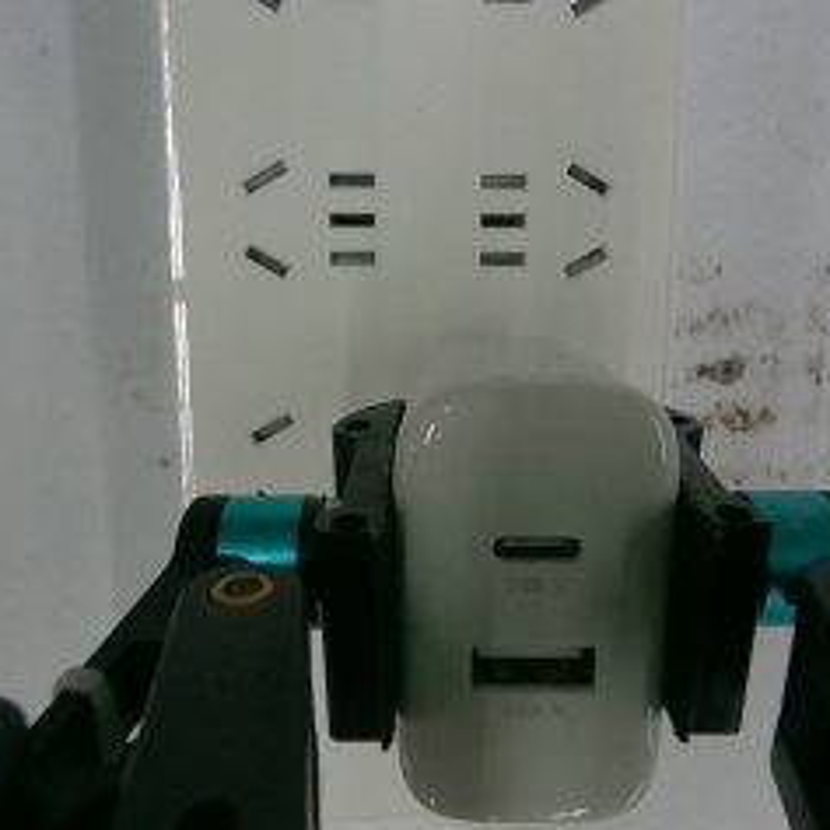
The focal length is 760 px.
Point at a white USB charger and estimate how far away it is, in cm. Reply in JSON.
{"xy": [537, 614], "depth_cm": 8.3}
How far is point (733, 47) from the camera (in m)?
0.151
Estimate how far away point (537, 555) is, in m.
0.082
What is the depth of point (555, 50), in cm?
12.3
